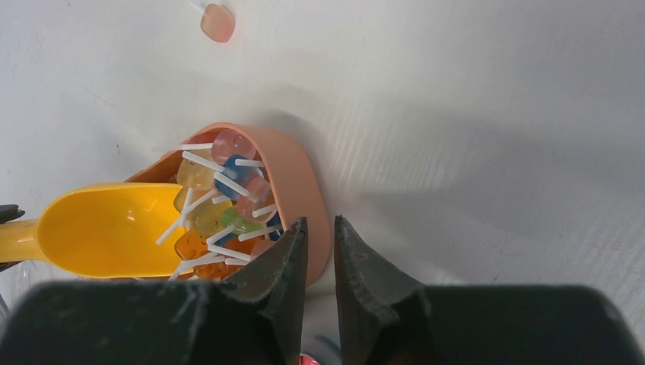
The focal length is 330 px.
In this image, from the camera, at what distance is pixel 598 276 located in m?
0.123

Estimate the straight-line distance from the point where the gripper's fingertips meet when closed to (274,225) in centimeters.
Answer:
2.4

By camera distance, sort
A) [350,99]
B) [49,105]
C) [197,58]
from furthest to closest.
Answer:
[49,105] > [197,58] > [350,99]

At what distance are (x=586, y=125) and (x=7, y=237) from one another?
0.305 m

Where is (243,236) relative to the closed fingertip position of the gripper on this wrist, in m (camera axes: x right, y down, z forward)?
(-0.036, 0.006, 0.005)

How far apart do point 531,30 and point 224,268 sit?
0.564ft

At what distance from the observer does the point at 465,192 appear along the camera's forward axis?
14.7 centimetres

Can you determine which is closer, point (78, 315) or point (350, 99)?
point (78, 315)

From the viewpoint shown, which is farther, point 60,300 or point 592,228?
point 592,228

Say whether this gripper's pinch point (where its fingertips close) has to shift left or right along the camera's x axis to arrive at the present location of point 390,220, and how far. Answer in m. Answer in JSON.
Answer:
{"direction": "right", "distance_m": 0.036}

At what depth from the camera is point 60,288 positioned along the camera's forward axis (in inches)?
1.32

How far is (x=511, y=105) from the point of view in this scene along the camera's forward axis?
0.439ft

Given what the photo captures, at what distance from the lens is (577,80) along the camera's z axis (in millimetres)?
122

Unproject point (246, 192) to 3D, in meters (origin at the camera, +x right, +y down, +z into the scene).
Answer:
(-0.035, 0.003, 0.150)

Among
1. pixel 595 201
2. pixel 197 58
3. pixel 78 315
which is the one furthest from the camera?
pixel 197 58

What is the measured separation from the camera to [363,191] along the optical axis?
0.174 metres

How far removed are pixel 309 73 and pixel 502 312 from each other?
0.574ft

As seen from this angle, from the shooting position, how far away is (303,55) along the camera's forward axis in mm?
188

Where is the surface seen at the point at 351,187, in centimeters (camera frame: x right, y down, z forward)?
(1.5, 0.1, 17.8)

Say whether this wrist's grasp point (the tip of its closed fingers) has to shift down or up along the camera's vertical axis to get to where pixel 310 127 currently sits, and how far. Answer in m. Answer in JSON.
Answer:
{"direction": "up", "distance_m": 0.051}

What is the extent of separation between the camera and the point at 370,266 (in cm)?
8.9

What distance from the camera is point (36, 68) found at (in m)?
0.415

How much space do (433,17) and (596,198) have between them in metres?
0.099

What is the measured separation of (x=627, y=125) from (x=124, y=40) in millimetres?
355

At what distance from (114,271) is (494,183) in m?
0.220

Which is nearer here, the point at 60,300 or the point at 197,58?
the point at 60,300

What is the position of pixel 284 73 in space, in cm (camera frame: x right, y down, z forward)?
(-2.3, -6.7, 19.7)
